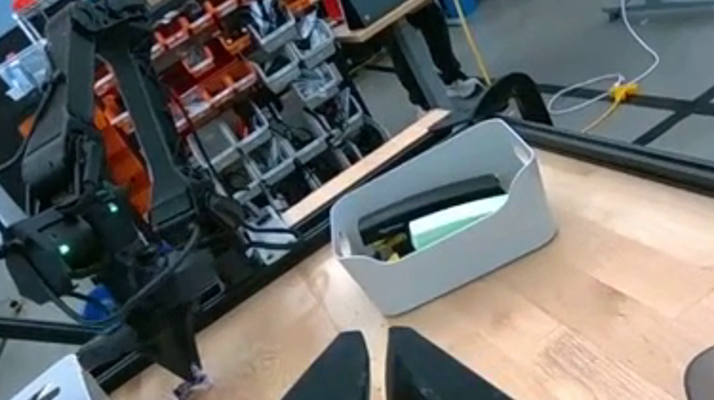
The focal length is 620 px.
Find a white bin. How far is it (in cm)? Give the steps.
Location: (400, 282)
Endpoints: (345, 267), (538, 171)
Size in pixels = sqrt((538 - 345)^2 + (267 - 171)^2) = 216 px
True size: about 18.4 cm
Depth = focal length * true size / size in pixels = 620 * 18.4 / 216 = 52.8 cm
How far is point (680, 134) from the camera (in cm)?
206.6
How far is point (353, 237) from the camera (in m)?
0.637
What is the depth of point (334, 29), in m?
2.394
